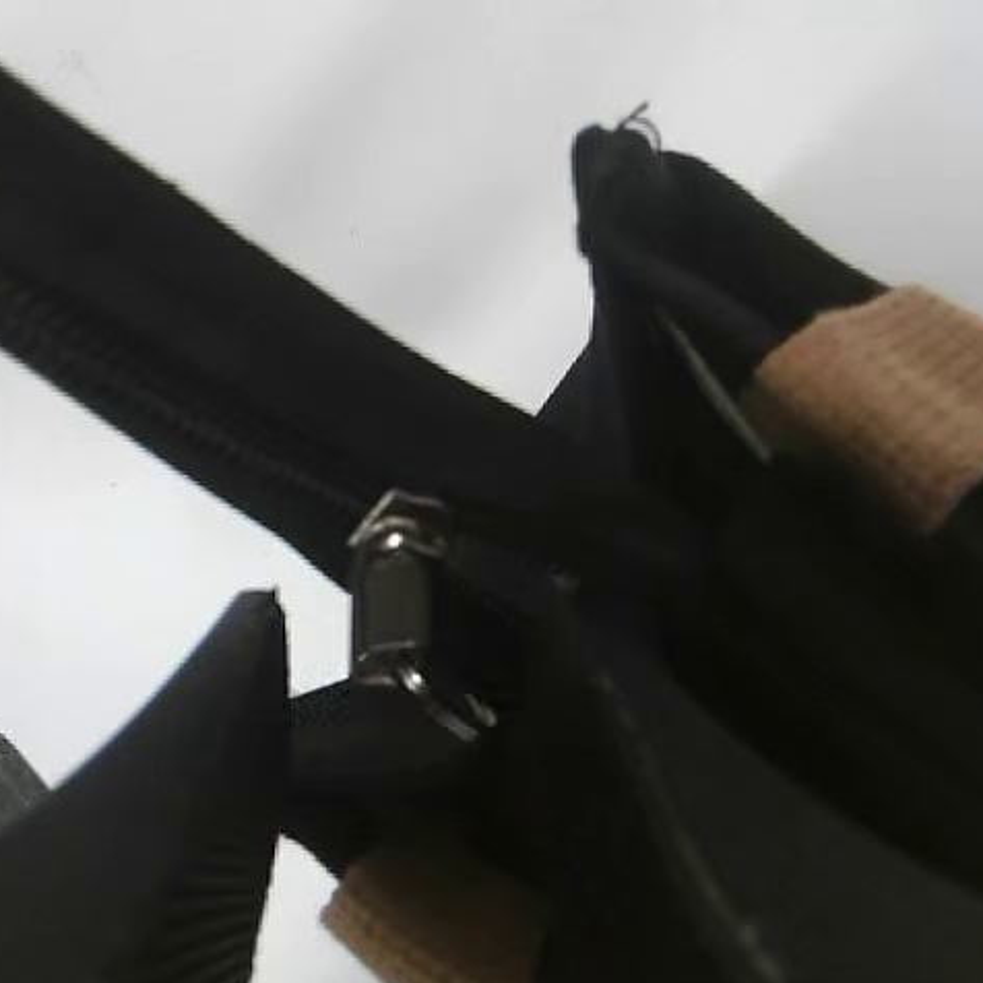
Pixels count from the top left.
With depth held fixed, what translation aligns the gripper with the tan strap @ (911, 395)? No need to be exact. 6 cm to the right, then 3 cm up
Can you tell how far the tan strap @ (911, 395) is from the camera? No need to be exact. 13 cm
